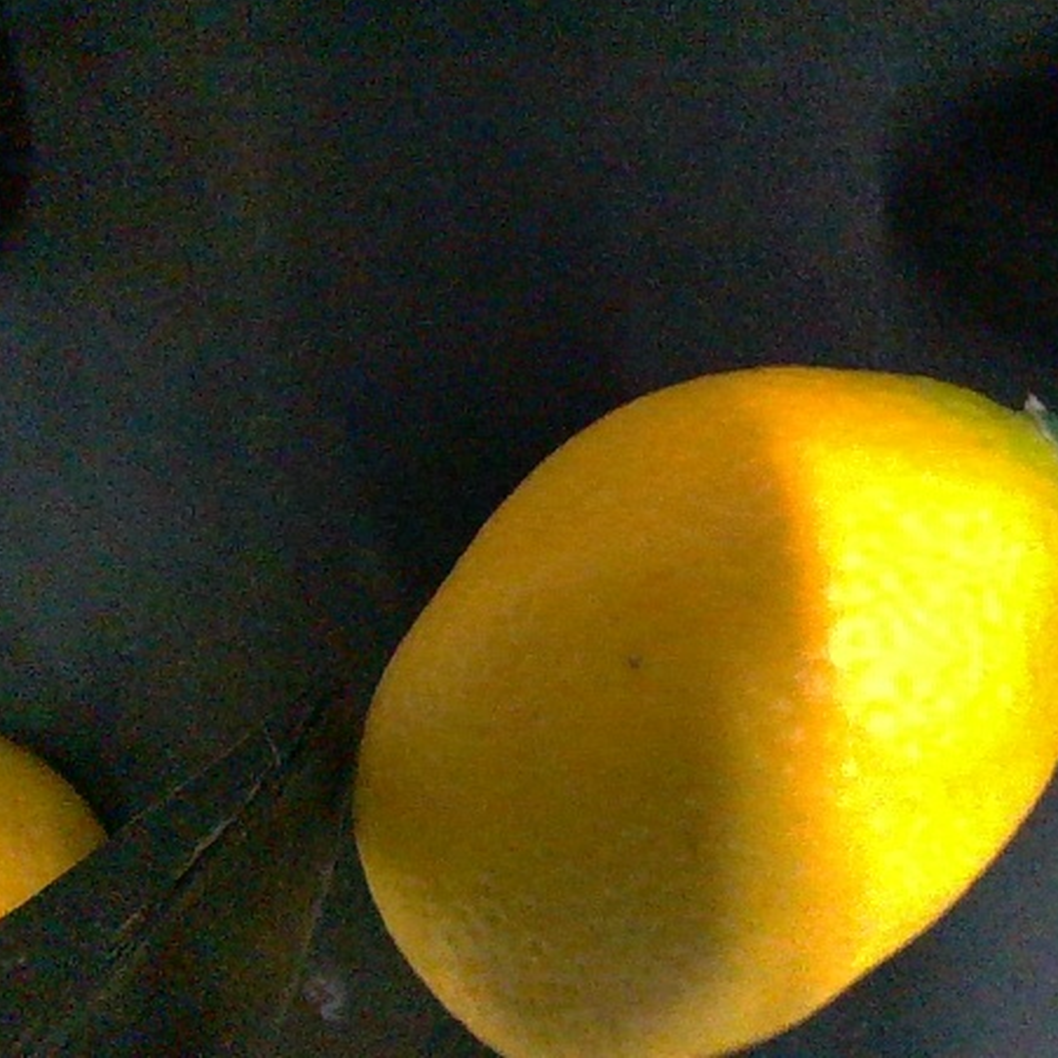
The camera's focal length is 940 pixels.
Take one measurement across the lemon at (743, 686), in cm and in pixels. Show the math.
True span ≈ 7.8 cm
Edge pixels: (405, 958), (1052, 440)
Span in pixels = √((1052 - 405)² + (958 - 440)²) = 829 px
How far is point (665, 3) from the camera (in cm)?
12.7
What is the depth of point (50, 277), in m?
0.172
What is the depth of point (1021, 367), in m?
0.119
